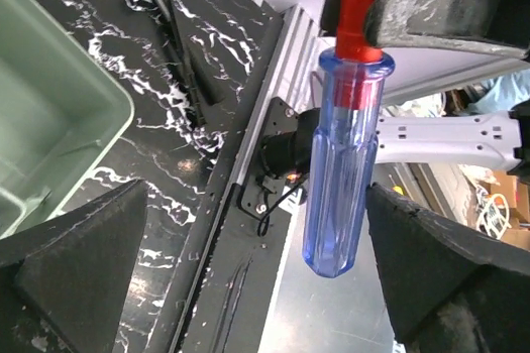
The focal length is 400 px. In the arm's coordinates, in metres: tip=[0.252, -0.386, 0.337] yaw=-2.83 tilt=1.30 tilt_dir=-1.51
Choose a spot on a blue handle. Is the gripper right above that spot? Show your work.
Blue handle: pixel (342, 175)
Going straight down, the gripper lands at: (29, 238)
Error right in the picture ≈ 0.013 m
Error up in the picture ≈ 0.002 m
Picture right, in the arm's axes = (cos(yaw), sin(yaw)) = (cos(-2.83), sin(-2.83)) = (-0.952, -0.307)
Picture up, in the arm's axes = (-sin(yaw), cos(yaw)) = (0.307, -0.952)
Move = error right × picture right + error up × picture up = 0.013 × (-0.952, -0.307) + 0.002 × (0.307, -0.952) = (-0.012, -0.006) m
Goal = tip + move = (0.252, -0.386) + (-0.012, -0.006) = (0.240, -0.392) m
Length of the move = √((-0.012)² + (-0.006)²) = 0.013 m
Lined up (within 0.02 m)? 0.013 < 0.02, so yes
